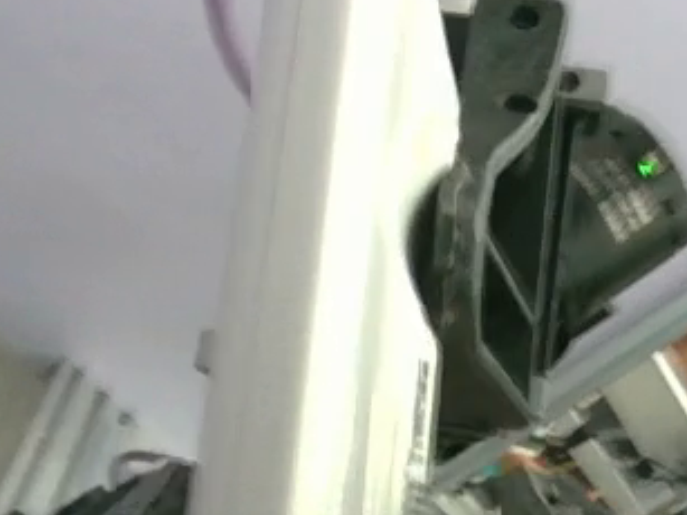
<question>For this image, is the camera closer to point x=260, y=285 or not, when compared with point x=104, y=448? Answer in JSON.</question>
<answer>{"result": true}</answer>
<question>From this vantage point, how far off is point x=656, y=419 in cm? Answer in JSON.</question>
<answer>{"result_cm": 99.0}</answer>
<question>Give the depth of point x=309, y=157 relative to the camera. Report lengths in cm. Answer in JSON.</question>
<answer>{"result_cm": 11.6}</answer>
